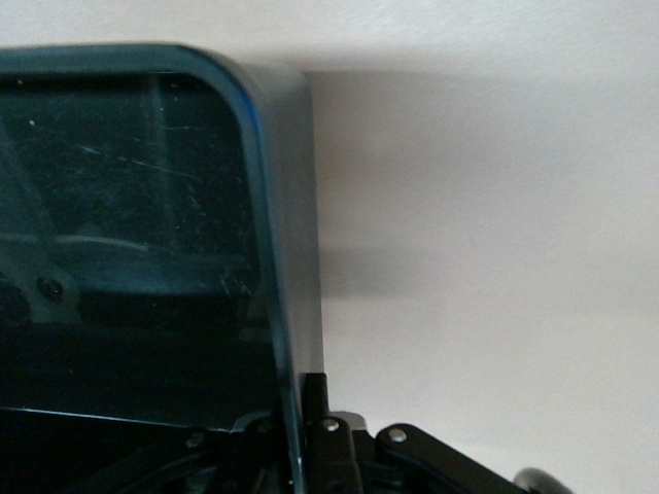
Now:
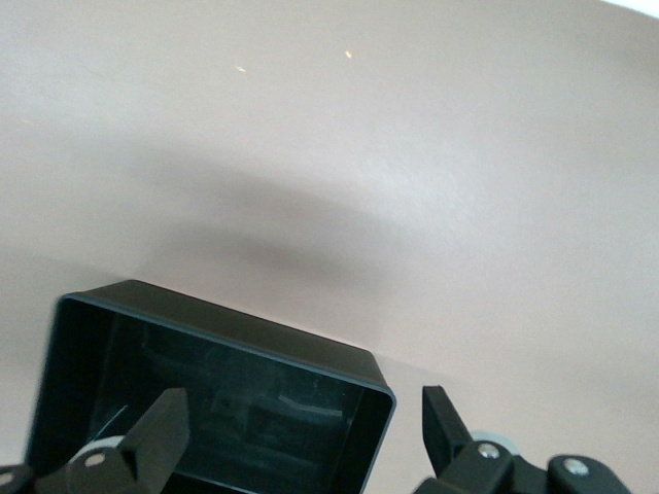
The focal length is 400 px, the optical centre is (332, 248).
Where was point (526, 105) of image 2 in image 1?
out of view
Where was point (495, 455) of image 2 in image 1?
on the gripper
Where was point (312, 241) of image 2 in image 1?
out of view
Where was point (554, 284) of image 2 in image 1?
out of view
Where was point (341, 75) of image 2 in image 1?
out of view
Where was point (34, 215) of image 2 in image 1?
out of view
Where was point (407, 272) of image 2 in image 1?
out of view
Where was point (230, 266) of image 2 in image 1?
out of view
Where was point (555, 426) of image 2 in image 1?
out of view
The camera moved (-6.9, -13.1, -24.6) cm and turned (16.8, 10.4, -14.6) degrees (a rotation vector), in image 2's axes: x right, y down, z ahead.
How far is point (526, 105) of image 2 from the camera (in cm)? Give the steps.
Same point in image 1: out of view, so can't triangulate
Estimated depth ≈ 40.4 cm
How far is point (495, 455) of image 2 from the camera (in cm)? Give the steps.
Same point in image 1: it moves with the camera, so can't triangulate
Estimated depth ≈ 10.1 cm
